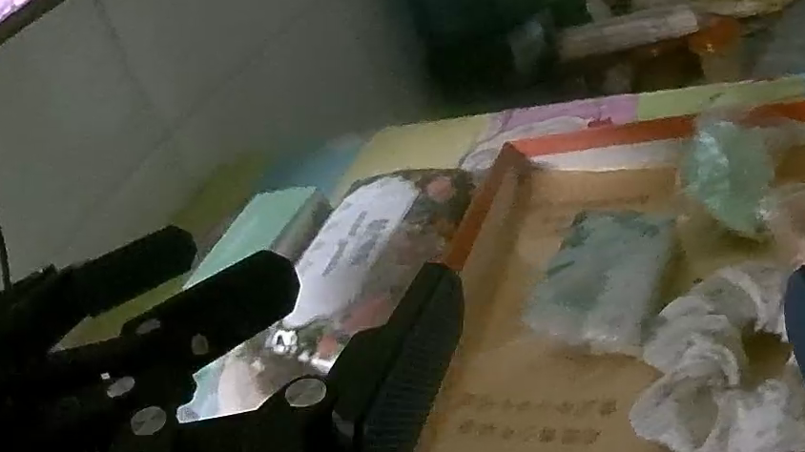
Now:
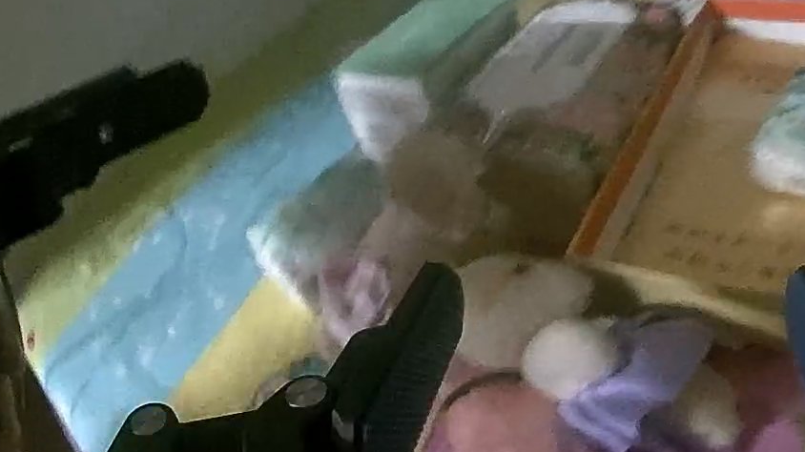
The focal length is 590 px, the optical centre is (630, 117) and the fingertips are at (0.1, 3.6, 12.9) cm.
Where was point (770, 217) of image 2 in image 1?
[553, 378]
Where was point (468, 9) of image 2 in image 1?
[285, 205]
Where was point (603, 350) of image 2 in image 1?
out of view
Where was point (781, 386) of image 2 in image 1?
out of view
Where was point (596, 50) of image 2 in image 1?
[377, 243]
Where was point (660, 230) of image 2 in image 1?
[457, 403]
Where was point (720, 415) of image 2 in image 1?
out of view
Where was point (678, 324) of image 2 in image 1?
out of view
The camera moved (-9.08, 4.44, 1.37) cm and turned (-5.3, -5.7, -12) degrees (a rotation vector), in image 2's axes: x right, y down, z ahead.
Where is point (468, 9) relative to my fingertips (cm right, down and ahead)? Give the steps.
Same point in image 1: (285, 205)
Lens distortion: too large to triangulate
Depth by eye: about 31.1 cm
Right of the camera: about -8.8 cm
Down from the camera: about -5.9 cm
From the fingertips = (right, down, depth) - fingertips = (-8.8, -5.9, 31.1) - (0.1, 3.6, 12.9) = (-8.9, -9.5, 18.2) cm
Would closing now pinch that exact spot? no
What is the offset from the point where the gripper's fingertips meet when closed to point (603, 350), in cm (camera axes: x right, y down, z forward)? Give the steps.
Same point in image 1: out of view, so can't triangulate
Depth by eye: about 15.3 cm
Right of the camera: about -0.7 cm
Down from the camera: about 6.4 cm
From the fingertips = (right, down, depth) - fingertips = (-0.7, 6.4, 15.3) - (0.1, 3.6, 12.9) = (-0.8, 2.8, 2.4) cm
Would closing now pinch that exact spot? no
